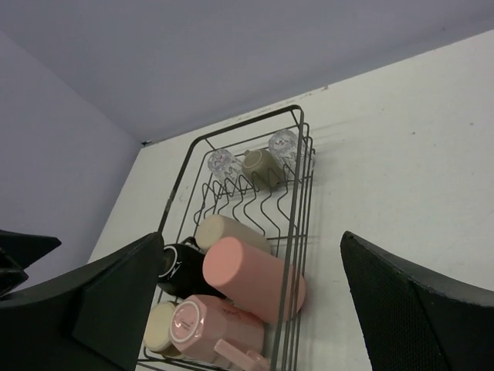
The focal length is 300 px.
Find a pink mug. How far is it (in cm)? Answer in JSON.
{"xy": [211, 331], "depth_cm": 34.5}
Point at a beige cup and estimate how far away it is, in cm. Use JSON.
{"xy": [217, 227], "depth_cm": 42.0}
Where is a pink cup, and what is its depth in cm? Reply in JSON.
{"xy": [241, 270], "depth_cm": 33.2}
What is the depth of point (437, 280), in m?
0.086
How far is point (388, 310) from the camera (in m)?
0.097
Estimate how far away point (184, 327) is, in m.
0.355
